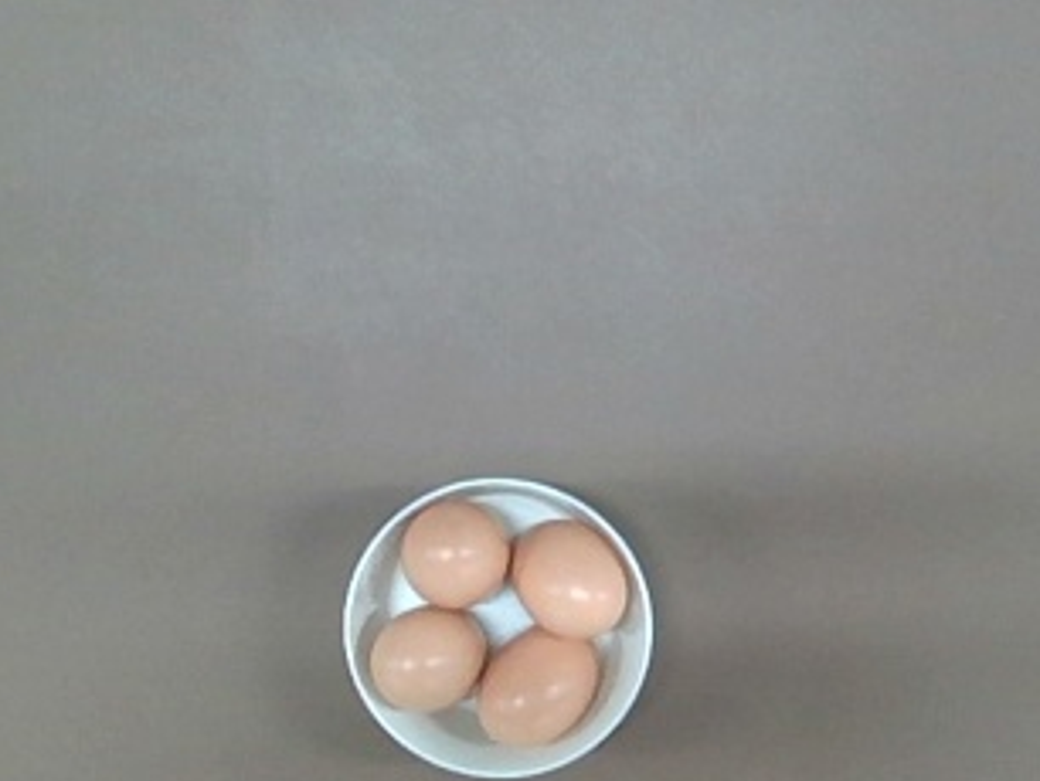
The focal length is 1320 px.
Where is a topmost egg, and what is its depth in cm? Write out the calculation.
Location: (457, 548)
Edge pixels: (402, 553), (508, 553)
Apparent size = 508 - 402 = 106 px
Real size ~ 4.0 cm
Depth = focal length * real size / apparent size = 1320 * 4.0 / 106 = 49.8 cm
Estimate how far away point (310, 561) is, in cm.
55.3
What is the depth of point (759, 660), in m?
0.558
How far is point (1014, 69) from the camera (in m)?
0.530
